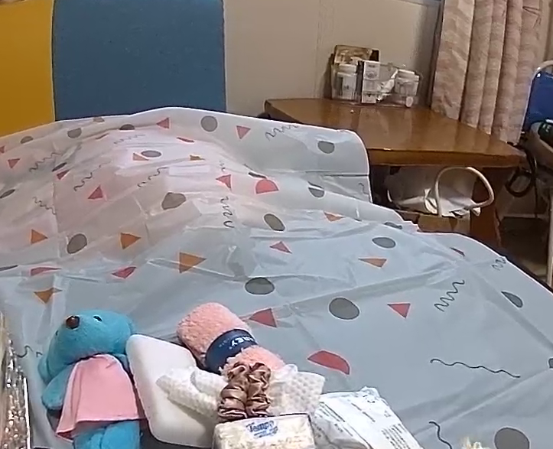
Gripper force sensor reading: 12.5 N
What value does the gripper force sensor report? It reports 12.5 N.
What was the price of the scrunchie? The photo cannot show this.
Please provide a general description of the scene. The scene shows a bed draped with a sheet printed with geometric shapes and wavy lines. Several items, including a plush toy, a scrunchie and some packets, are gathered on the near part of the bed. Behind it stand a wooden table with bottles on top and a patterned curtain.
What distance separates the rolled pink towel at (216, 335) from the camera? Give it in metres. 0.37 meters
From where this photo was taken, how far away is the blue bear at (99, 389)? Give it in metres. 0.30 meters
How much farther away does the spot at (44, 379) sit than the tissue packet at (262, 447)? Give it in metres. 0.11 meters
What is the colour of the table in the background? The table is brown.
